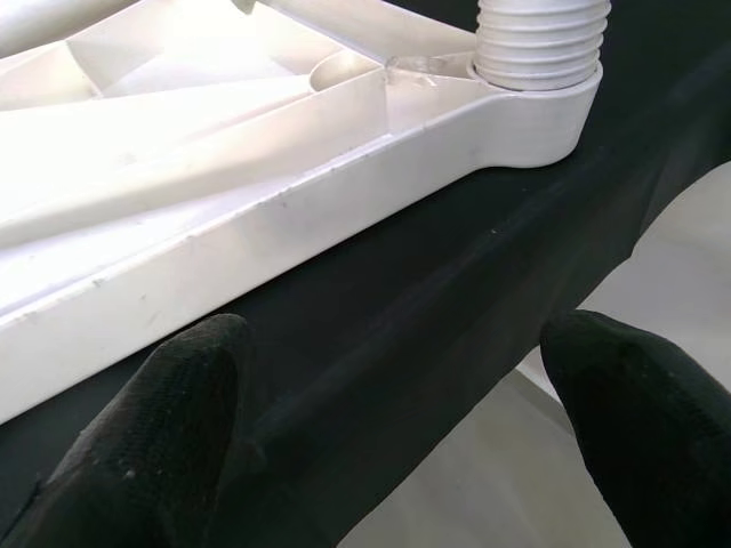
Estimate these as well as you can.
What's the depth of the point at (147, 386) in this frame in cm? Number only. 6.9
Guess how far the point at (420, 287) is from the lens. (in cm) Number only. 17.0
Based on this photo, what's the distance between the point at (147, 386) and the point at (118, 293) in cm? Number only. 8.2
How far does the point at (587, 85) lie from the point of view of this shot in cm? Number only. 19.6
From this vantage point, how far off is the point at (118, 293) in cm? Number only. 13.8
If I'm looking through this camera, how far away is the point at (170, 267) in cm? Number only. 14.4
